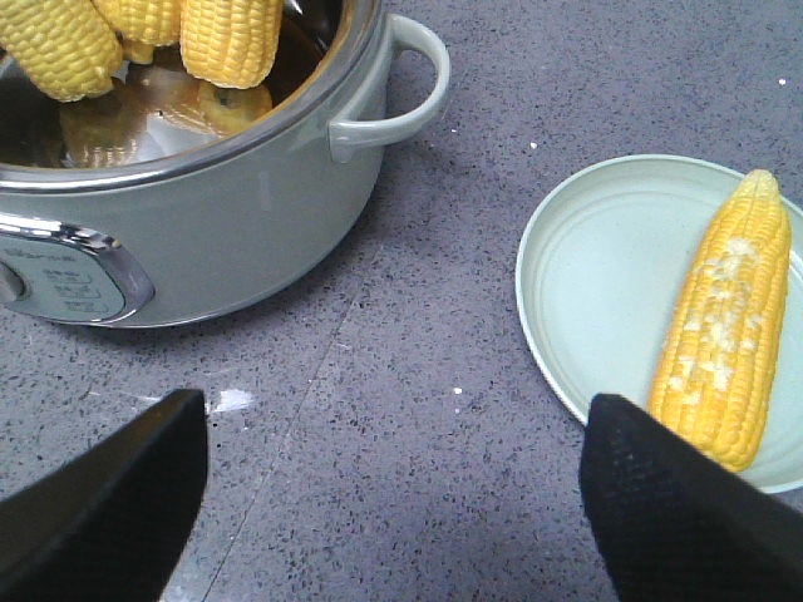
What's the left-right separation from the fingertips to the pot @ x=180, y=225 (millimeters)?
Left: 85 millimeters
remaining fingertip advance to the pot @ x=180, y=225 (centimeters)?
13.4 centimeters
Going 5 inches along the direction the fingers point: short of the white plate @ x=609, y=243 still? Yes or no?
Yes
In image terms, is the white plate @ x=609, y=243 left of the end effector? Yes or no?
No
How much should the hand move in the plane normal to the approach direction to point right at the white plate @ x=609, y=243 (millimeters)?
Right: 126 millimeters / down: 42 millimeters
